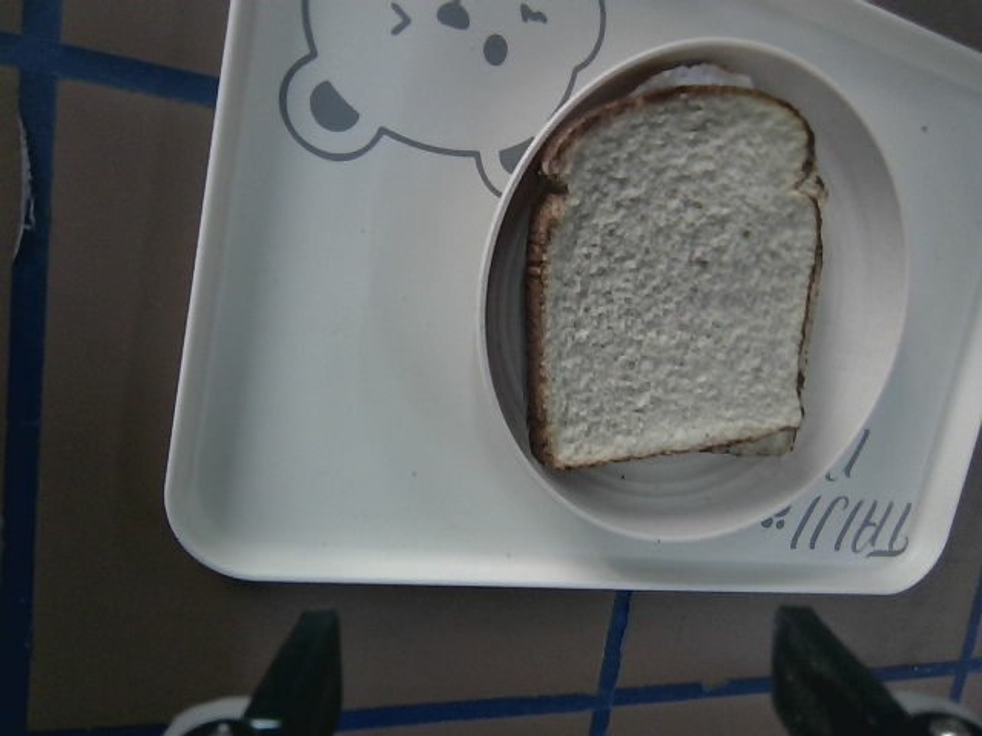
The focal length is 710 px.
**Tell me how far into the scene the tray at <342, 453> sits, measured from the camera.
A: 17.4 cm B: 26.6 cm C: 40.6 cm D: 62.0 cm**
B: 26.6 cm

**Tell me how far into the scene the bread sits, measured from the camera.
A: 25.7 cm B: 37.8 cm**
A: 25.7 cm

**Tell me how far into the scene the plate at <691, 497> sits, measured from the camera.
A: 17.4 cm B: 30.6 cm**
B: 30.6 cm

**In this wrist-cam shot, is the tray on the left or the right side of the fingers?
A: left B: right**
A: left

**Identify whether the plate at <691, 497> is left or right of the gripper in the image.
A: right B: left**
A: right

